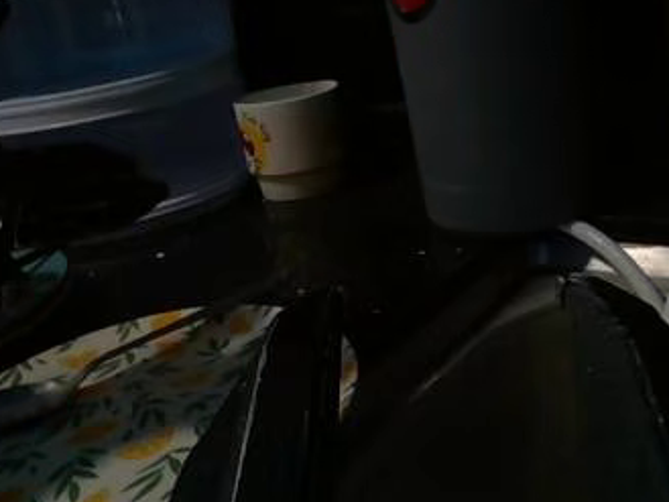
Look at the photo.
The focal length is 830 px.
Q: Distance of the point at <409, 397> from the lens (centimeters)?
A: 38.5
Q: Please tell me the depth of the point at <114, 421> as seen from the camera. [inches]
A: 14.3
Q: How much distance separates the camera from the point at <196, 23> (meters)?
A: 0.674
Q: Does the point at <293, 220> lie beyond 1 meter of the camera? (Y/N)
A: N
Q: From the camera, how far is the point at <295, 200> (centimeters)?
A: 63.9
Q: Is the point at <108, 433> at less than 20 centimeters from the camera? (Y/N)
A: N
